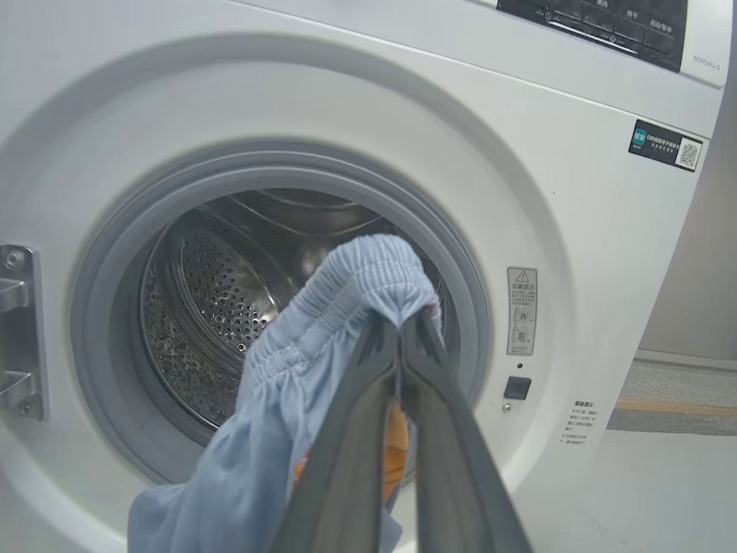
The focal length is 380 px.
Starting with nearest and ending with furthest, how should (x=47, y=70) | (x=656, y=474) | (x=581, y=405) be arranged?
(x=47, y=70), (x=581, y=405), (x=656, y=474)

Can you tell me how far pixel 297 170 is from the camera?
26.2 cm

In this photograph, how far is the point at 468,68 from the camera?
245 millimetres

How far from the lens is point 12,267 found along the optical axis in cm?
27.3

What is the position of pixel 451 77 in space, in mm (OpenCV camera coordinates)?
(55, -132, 243)

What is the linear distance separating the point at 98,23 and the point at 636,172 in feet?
1.203

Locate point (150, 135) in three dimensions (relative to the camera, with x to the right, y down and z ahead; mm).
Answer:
(-138, -89, 249)

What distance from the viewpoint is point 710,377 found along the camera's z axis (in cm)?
126.5

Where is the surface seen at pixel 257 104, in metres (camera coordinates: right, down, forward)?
(-0.071, -0.110, 0.246)

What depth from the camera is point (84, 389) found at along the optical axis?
12.37 inches

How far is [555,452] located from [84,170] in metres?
0.438

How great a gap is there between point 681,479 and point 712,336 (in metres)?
0.650

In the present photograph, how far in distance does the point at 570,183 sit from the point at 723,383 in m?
1.563

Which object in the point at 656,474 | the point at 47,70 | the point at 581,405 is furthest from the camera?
the point at 656,474

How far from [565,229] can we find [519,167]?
6.2cm

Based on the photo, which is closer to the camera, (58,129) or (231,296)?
(58,129)

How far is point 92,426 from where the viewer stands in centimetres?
32.6

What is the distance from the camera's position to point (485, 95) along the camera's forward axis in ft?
0.816

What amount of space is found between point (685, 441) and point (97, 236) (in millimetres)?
1532

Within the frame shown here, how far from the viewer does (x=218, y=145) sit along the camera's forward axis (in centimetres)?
25.4

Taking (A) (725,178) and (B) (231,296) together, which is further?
(A) (725,178)

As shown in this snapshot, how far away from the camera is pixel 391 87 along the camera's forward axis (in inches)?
9.63

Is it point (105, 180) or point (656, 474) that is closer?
point (105, 180)
